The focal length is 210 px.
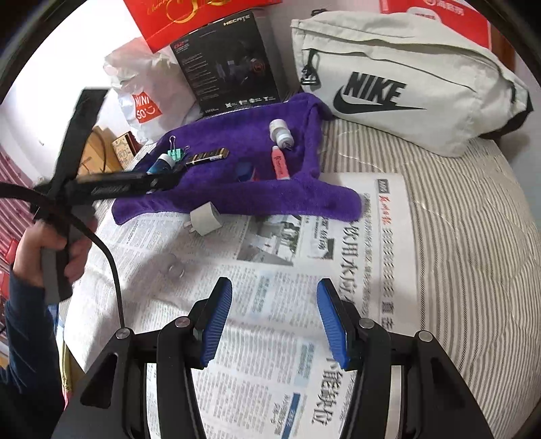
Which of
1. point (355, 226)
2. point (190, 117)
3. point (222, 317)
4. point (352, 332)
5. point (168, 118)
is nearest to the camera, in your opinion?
point (352, 332)

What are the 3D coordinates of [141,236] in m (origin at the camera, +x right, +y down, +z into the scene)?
(-0.209, 0.010, 0.279)

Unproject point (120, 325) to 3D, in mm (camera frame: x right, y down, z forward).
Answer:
(-199, 123, 193)

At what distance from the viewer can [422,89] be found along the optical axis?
0.545 feet

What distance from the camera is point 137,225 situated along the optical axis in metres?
0.297

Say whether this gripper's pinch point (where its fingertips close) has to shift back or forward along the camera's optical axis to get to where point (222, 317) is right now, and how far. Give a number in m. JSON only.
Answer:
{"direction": "back", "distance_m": 0.035}

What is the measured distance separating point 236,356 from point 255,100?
0.478 metres

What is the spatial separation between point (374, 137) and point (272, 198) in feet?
0.655

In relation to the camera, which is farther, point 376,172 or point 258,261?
point 376,172

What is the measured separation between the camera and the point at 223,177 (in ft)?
0.946

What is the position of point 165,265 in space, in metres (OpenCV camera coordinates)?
(-0.137, 0.044, 0.233)

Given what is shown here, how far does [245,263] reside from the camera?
207 millimetres

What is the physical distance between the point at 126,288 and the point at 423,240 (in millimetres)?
360

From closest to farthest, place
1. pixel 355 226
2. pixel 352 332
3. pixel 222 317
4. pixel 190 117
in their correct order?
pixel 352 332 → pixel 222 317 → pixel 355 226 → pixel 190 117

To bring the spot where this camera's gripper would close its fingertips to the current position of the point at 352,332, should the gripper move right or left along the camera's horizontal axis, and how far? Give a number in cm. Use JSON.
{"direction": "right", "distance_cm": 2.9}

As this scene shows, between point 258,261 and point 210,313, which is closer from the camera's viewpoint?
point 210,313

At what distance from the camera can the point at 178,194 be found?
0.807 ft

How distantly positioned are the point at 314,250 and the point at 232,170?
175mm

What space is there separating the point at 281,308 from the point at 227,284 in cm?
7.7

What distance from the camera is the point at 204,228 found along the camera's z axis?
0.757ft

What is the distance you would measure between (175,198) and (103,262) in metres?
0.196

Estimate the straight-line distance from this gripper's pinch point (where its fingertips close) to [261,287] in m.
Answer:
0.062

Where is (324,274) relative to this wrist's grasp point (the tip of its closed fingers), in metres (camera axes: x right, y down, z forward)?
(0.043, 0.003, 0.049)

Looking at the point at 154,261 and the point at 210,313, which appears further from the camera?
the point at 154,261

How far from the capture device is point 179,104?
40.8 centimetres

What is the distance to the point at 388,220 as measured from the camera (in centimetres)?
18.5

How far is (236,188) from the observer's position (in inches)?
8.58
